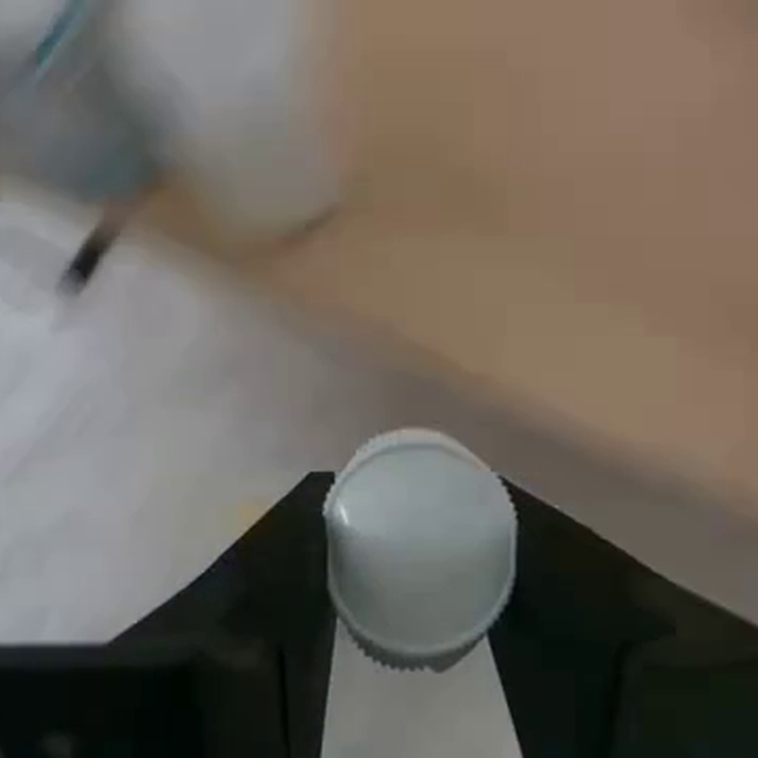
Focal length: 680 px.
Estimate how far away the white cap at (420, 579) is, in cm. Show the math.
Actual size: about 3.0 cm
Opposite edges: (420, 430), (420, 664)
Apparent size = 664 - 430 = 234 px
Distance from the camera = focal length * actual size / apparent size = 680 * 3.0 / 234 = 8.7 cm
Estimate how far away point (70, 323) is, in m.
0.34
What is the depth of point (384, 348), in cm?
17.7
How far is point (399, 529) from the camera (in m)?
0.09
